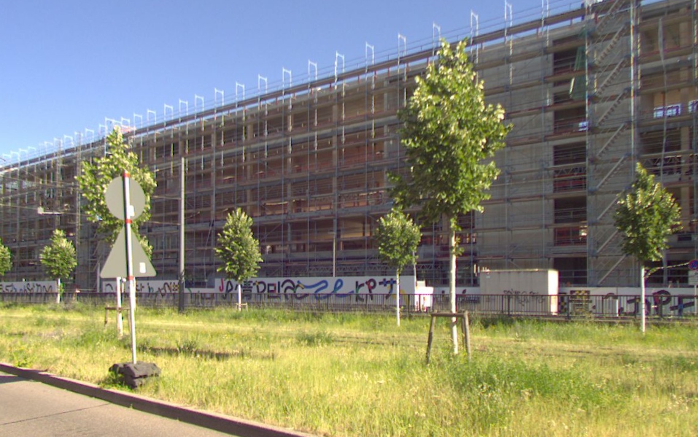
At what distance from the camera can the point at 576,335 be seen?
20.3 meters

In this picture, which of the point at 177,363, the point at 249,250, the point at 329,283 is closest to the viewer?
the point at 177,363

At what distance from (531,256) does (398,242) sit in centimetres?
1903

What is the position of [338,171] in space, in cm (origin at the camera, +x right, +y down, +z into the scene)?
(-102, -395, 5456)

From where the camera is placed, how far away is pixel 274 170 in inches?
2825

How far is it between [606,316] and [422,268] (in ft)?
68.2

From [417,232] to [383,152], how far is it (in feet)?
85.3

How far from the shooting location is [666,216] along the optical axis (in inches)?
905

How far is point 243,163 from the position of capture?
60827mm

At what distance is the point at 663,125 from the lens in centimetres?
4231

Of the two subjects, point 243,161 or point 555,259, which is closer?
point 555,259

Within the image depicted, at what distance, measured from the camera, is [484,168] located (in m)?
10.5

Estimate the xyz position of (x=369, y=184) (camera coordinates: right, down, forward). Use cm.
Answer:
(188, -313, 5996)

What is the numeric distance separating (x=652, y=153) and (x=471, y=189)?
34.8m

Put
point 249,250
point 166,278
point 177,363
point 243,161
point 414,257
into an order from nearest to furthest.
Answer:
point 177,363 → point 414,257 → point 249,250 → point 243,161 → point 166,278

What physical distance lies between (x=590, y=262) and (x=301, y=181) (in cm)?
2648

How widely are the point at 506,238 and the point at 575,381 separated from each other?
41241 millimetres

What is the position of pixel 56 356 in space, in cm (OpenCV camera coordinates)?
(-577, 262, 1138)

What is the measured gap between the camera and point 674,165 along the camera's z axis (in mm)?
41778

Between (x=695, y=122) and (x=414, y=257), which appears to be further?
(x=695, y=122)

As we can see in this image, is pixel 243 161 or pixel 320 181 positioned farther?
pixel 243 161

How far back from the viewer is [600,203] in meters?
43.8

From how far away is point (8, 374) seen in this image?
951 cm
